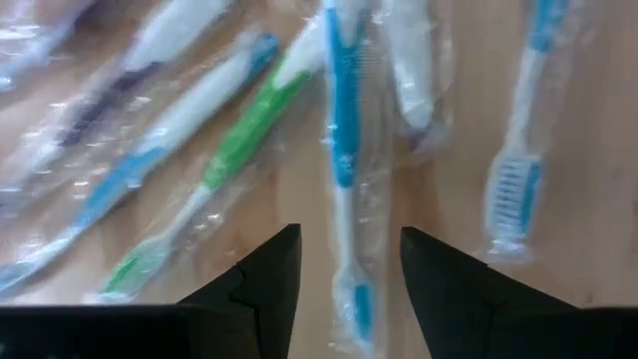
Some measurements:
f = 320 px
If you measured straight from the blue-handled toothbrush at <341, 150> to the green-handled toothbrush at <234, 150> with a ruler, what would you get? Use cm.
4.3 cm

If you measured straight from pixel <133, 232> to pixel <18, 64> with a ruler, what would you get? Use cm.
8.5 cm

If you measured straight from pixel <508, 154> to pixel <144, 191> with a ruler, what would you get? Use cm.
15.0 cm

